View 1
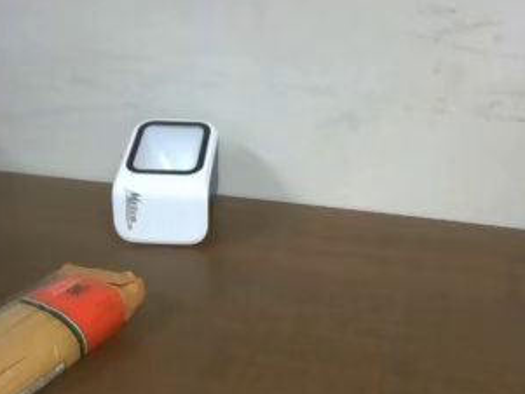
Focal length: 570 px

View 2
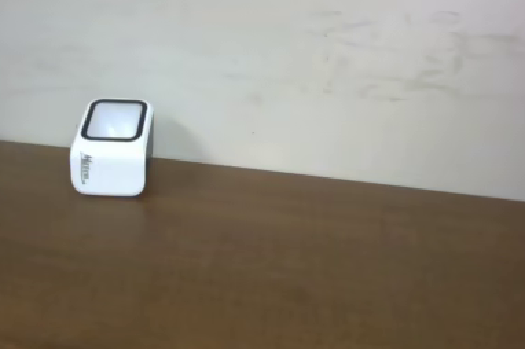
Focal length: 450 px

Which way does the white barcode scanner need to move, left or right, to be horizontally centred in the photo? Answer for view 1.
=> Right.
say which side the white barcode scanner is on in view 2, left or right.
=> Left.
